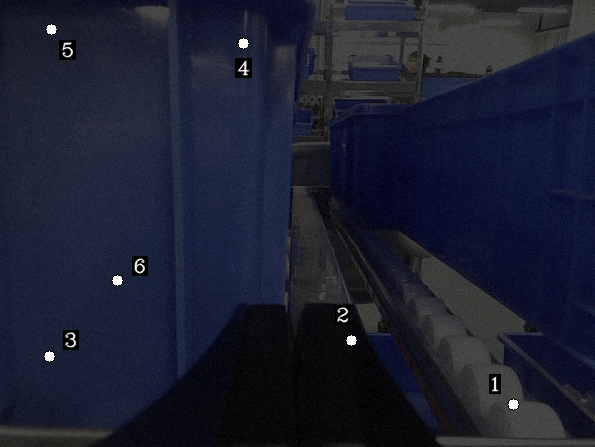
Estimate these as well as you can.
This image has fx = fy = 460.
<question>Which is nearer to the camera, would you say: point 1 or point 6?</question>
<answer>Point 6.</answer>
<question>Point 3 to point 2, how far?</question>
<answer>About 0.170 metres.</answer>
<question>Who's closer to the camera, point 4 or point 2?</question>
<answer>Point 2.</answer>
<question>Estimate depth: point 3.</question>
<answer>About 0.206 metres.</answer>
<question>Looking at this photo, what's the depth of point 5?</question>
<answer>About 0.173 metres.</answer>
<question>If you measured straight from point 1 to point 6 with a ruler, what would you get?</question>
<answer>About 0.205 metres.</answer>
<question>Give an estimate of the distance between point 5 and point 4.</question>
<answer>About 0.072 metres.</answer>
